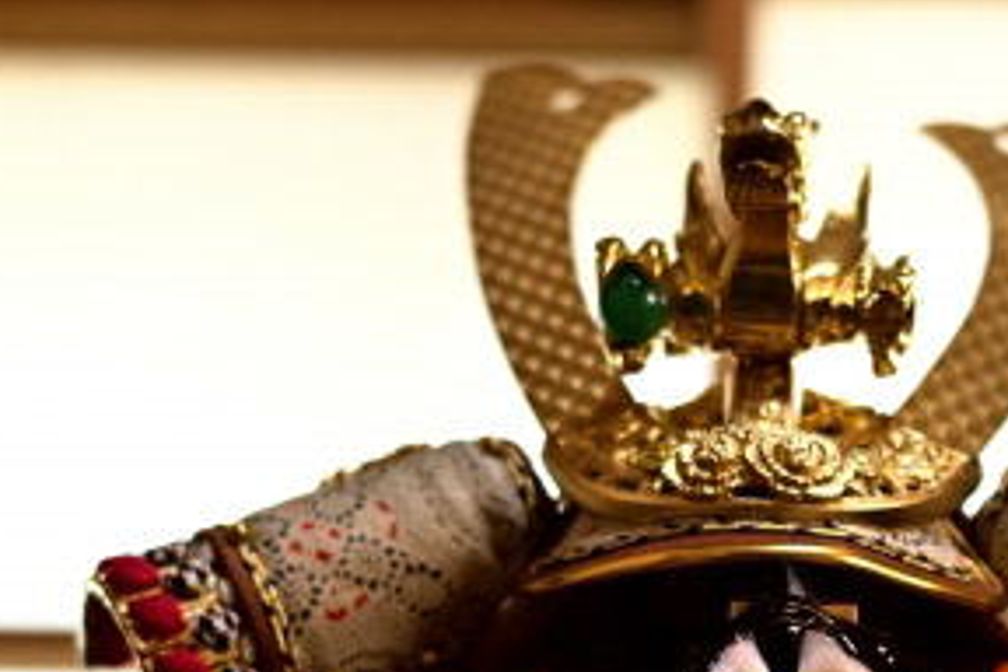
Q1. Let me know the depth of the gold metal fitting at pixel (757, 348). In cm, please. A rough figure will do. Number only.
A1. 76

Q2. need width of the gold metal fitting at pixel (757, 348)
In cm, please. A rough figure will do. Number only.
A2. 9

Q3. Say the depth of the white paper panel at pixel (190, 306). In cm, please. A rough figure will do. Number only.
A3. 103

